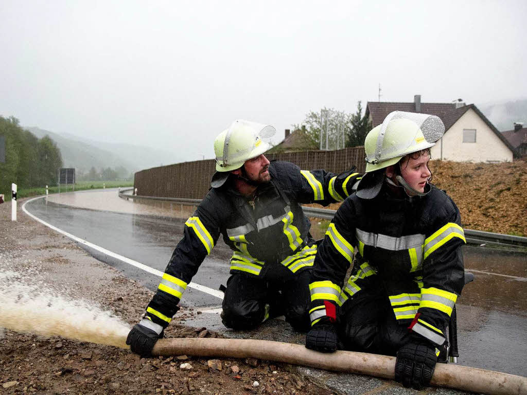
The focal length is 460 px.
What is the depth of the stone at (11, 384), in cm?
264.5
